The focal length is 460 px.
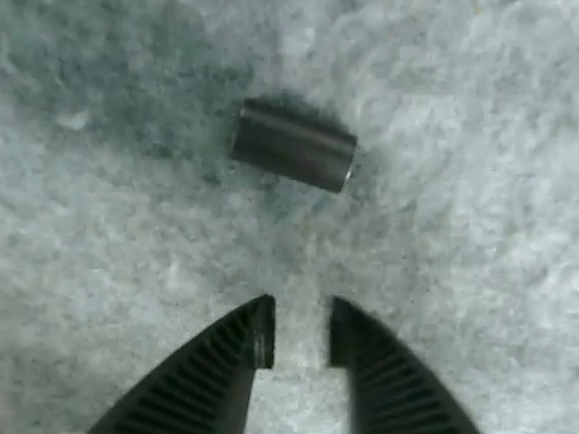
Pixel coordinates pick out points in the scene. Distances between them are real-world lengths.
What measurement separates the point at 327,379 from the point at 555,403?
87mm

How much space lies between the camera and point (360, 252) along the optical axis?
0.149m

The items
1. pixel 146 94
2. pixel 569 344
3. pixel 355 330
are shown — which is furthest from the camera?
pixel 569 344

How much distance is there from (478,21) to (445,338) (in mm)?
103

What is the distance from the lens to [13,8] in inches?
5.00

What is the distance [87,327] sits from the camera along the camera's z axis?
16.6 centimetres

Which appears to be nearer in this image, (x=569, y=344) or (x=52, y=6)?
(x=52, y=6)

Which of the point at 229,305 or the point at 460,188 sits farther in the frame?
the point at 229,305

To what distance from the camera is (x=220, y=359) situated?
0.101 meters

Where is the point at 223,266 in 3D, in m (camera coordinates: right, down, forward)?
(-0.022, 0.017, 0.154)

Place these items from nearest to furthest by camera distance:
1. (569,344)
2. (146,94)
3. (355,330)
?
(355,330)
(146,94)
(569,344)

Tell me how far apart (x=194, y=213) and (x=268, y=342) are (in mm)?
50

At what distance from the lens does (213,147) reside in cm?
13.9

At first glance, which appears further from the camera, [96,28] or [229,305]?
[229,305]

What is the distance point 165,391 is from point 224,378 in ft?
0.040

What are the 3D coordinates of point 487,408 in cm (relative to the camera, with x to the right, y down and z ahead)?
(7.6, 7.3, 17.1)

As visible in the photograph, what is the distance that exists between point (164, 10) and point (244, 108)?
0.033 meters

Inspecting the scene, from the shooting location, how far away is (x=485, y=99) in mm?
129

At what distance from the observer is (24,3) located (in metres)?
0.126

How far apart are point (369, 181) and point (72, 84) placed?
91 mm

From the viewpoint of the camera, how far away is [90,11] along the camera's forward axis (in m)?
0.126

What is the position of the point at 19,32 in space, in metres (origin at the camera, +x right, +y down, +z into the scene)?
(-0.074, -0.050, 0.129)

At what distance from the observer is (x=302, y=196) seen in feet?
0.469
